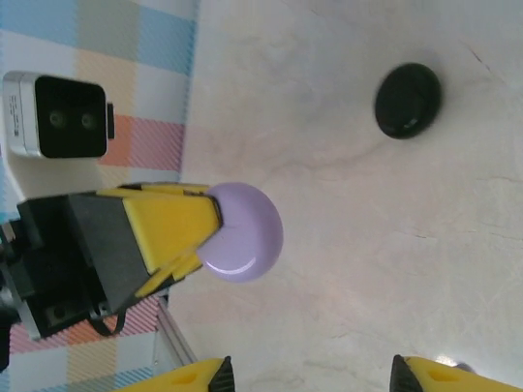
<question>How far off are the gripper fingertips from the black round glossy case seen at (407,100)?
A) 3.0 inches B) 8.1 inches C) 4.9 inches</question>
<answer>B</answer>
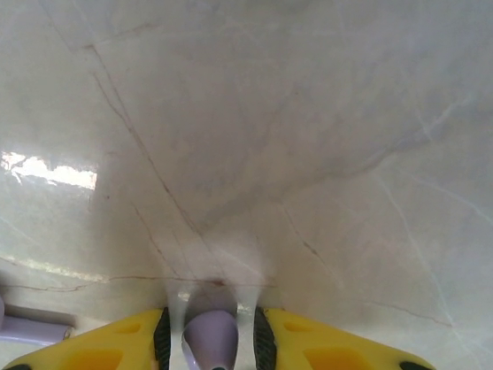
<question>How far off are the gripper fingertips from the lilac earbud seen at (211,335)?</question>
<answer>0.3 inches</answer>
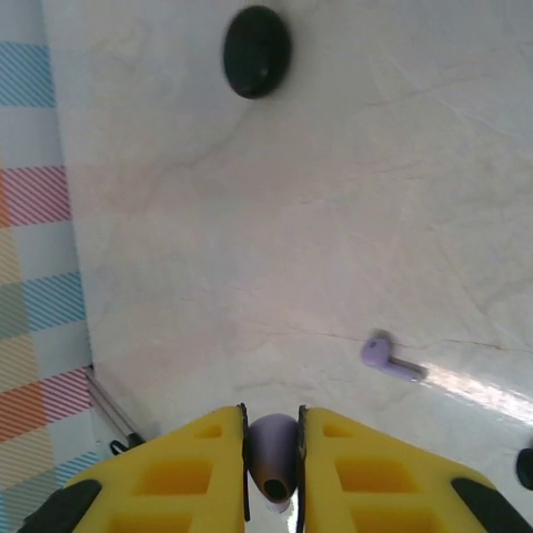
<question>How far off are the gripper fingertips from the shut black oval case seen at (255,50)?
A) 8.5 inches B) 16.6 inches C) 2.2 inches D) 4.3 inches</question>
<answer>A</answer>
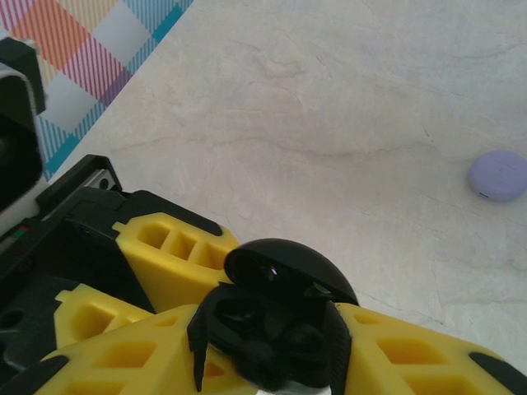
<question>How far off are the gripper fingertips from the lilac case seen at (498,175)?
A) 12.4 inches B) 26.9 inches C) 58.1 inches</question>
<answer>A</answer>
